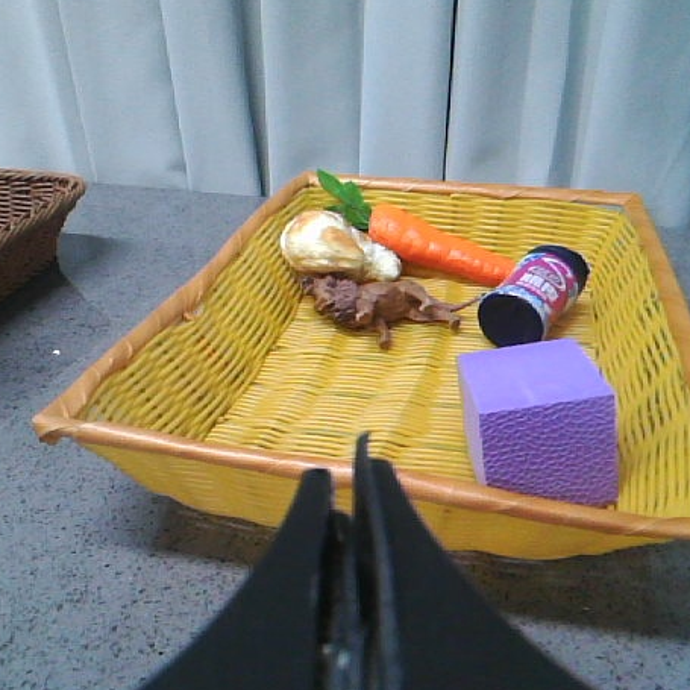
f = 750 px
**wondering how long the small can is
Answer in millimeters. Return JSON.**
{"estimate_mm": 87}

